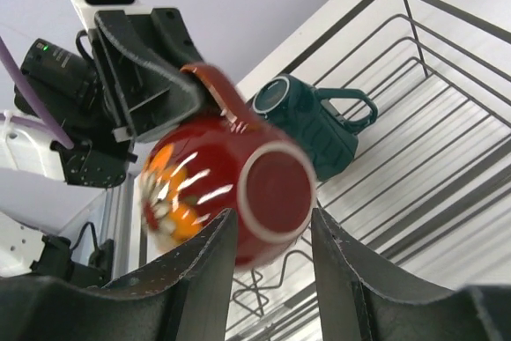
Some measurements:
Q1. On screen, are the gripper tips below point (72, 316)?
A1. No.

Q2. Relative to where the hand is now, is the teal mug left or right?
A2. The answer is right.

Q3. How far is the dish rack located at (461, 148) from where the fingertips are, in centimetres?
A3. My estimate: 26.8 cm.

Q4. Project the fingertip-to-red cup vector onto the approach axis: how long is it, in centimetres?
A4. Something like 4.0 cm.

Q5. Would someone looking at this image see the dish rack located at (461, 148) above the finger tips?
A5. Yes.

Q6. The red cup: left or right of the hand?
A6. My answer: left.

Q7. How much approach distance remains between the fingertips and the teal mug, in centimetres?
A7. About 18.3 cm.

